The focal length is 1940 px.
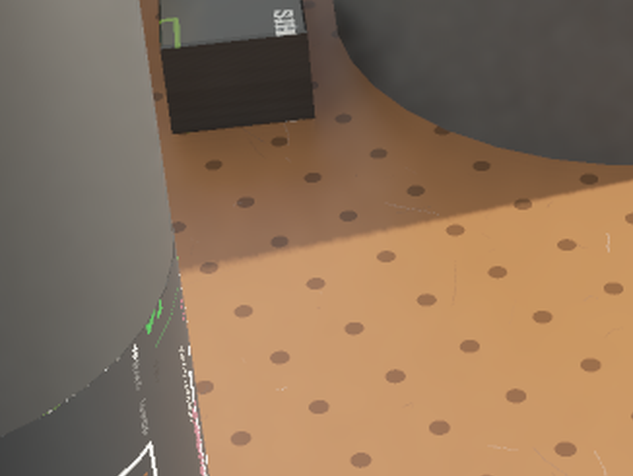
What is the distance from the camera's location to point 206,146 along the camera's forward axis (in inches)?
22.89

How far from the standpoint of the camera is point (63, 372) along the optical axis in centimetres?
26.2

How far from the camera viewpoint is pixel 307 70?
57.7cm

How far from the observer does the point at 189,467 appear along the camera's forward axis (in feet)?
0.992

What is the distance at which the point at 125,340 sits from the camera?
271mm
